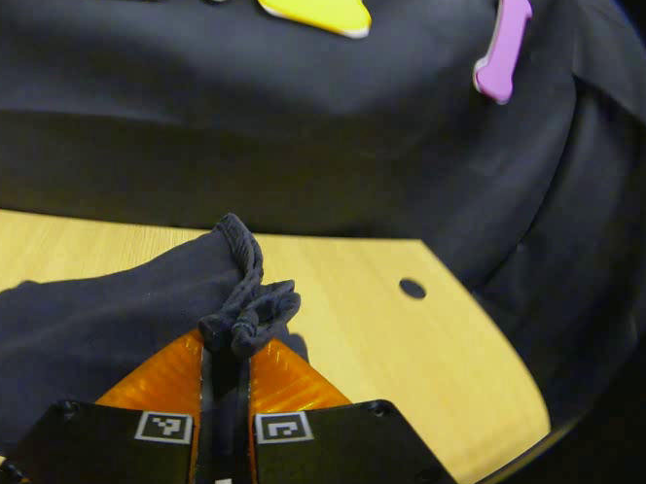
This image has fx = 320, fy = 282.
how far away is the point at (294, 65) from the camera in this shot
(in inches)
Approx. 11.5 inches.
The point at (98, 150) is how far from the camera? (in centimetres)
Approx. 26.1 centimetres.
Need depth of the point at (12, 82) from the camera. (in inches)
Approx. 6.0 inches.
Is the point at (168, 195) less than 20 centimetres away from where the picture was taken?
Nope.
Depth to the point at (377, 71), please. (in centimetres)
Approx. 33.9 centimetres.
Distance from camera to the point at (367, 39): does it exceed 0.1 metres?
Yep.
